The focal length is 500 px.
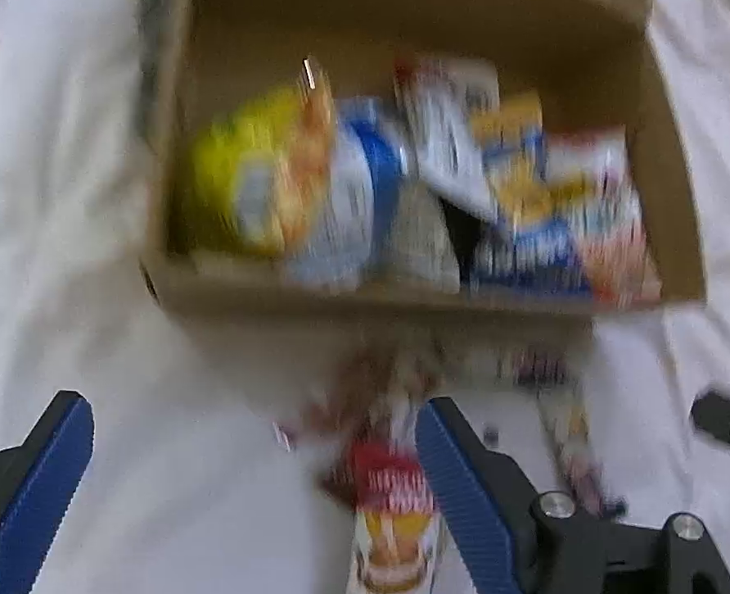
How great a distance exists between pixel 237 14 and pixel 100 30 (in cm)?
10.9

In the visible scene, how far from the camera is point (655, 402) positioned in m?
0.299

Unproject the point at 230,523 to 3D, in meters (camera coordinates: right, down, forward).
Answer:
(-0.052, 0.097, 0.193)

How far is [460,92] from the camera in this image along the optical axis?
29.7cm

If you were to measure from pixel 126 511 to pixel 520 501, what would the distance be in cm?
16.5

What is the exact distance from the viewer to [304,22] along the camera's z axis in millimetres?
274

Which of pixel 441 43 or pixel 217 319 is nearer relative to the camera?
pixel 217 319

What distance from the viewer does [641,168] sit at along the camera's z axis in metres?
0.282

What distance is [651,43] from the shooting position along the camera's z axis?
0.259m

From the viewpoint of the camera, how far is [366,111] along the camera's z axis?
0.884ft

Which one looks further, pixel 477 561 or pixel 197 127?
pixel 197 127

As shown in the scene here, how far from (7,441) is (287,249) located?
0.482ft

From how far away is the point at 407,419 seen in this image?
0.754 ft

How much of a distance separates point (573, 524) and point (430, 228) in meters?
0.177

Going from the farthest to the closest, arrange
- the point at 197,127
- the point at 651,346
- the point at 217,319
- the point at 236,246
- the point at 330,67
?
the point at 651,346
the point at 330,67
the point at 197,127
the point at 217,319
the point at 236,246

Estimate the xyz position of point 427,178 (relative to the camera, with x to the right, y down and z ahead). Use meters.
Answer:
(0.029, -0.052, 0.220)

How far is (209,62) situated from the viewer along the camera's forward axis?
0.257 metres

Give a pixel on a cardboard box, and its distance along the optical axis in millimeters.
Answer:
(668, 138), 259 millimeters
